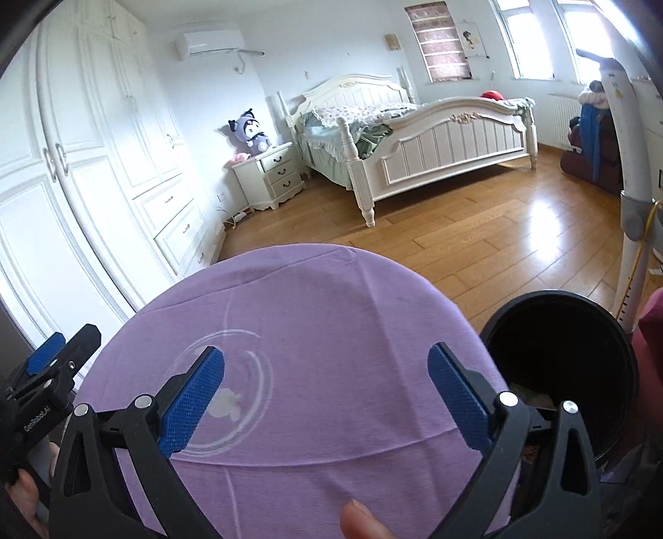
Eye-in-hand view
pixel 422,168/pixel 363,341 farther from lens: Pixel 422,168
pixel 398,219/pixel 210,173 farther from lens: Pixel 210,173
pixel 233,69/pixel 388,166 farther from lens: Pixel 233,69
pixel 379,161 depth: 1.43 meters
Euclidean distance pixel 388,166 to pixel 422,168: 0.27 meters
